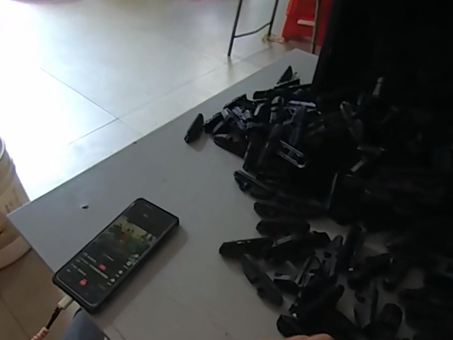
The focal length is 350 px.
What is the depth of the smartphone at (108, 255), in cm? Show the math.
Opposite edges: (158, 207), (71, 298)
True size parallel to the image plane ≈ 17.1 cm
Size in the image = √((158 - 71)² + (298 - 207)²) = 126 px
Depth = focal length · true size / size in the image = 350 · 17.1 / 126 = 47.5 cm
